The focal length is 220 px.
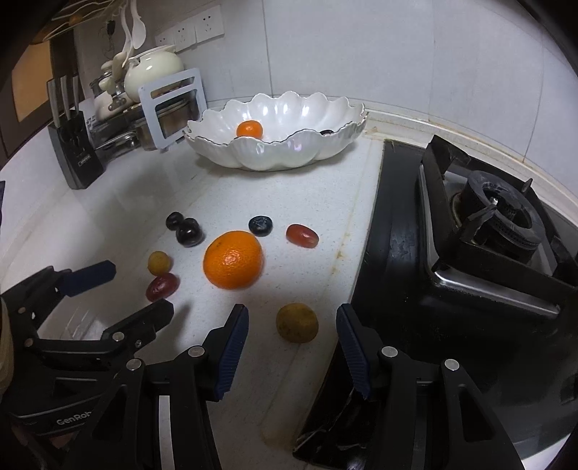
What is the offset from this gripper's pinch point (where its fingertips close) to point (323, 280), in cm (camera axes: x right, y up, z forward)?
(2.3, 1.1, 4.2)

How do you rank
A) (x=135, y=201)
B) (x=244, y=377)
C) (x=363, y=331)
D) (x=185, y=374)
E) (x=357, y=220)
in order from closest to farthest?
1. (x=185, y=374)
2. (x=363, y=331)
3. (x=244, y=377)
4. (x=357, y=220)
5. (x=135, y=201)

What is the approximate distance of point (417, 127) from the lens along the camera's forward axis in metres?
0.338

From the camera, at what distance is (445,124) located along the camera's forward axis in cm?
31.4

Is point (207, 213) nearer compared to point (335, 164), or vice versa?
point (207, 213)

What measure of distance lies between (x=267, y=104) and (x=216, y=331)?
1.453ft

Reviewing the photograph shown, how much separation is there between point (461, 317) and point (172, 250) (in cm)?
26.9

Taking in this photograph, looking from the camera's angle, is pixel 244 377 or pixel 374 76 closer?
pixel 244 377

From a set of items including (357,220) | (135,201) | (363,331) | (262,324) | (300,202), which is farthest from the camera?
(135,201)

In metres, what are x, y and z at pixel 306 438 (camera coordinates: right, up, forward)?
(0.008, -0.106, 0.090)

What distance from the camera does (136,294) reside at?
0.558ft

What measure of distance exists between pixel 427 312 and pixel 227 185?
0.265 m

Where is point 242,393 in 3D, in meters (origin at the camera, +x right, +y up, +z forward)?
(-0.032, -0.093, 0.118)

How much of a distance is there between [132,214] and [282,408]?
1.007 feet

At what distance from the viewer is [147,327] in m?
0.099

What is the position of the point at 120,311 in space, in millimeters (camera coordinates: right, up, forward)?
(-163, -61, 157)

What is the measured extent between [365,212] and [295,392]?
17.9 centimetres

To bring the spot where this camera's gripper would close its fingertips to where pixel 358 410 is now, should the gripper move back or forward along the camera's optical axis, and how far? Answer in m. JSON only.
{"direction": "back", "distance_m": 0.030}

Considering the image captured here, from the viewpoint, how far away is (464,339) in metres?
0.118

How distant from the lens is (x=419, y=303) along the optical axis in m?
0.143

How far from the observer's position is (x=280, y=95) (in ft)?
1.264

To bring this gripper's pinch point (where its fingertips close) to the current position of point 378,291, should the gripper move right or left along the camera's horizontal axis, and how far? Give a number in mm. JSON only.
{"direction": "right", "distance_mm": 63}

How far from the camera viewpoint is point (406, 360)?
6.6 cm

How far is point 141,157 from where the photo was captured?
0.420 meters

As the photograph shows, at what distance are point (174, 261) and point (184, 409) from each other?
173 mm

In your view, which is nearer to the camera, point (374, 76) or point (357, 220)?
point (357, 220)

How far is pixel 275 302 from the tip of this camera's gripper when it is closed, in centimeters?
3.6
